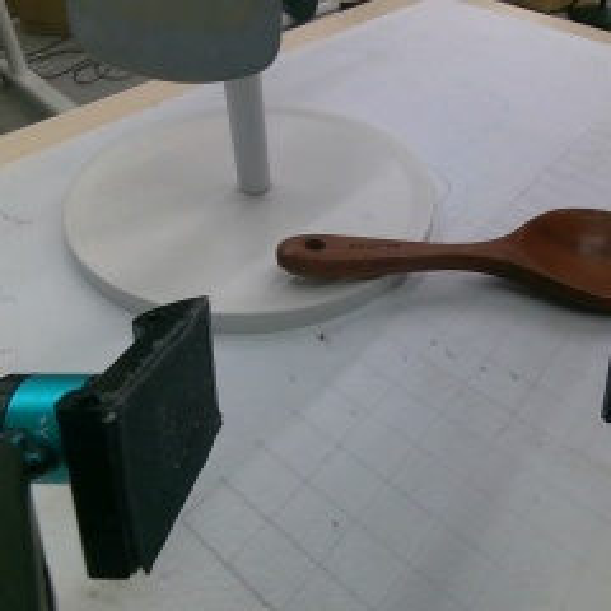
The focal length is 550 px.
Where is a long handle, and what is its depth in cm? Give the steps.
Location: (327, 258)
Edges: (278, 257), (487, 257)
Span in the image = 487 - 278 = 209 px
Physical span ≈ 10.1 cm
Distance = focal length * physical span / span in the image = 550 * 10.1 / 209 = 26.6 cm
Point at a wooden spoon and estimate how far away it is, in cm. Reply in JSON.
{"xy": [591, 258], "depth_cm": 29.4}
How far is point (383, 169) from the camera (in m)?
0.343
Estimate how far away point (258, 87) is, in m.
0.278
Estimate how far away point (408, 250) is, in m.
0.266
